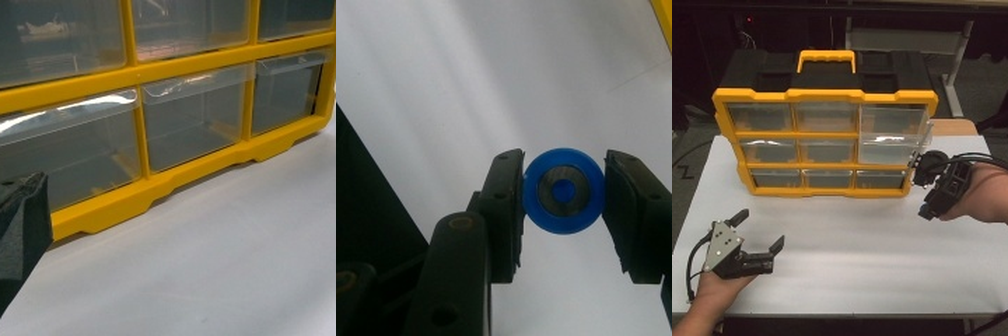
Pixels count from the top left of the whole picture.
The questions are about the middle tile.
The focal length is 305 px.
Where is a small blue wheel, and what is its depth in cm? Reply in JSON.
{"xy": [552, 213], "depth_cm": 8.9}
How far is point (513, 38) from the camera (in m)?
0.256
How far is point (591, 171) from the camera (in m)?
0.090
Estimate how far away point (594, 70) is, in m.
0.266
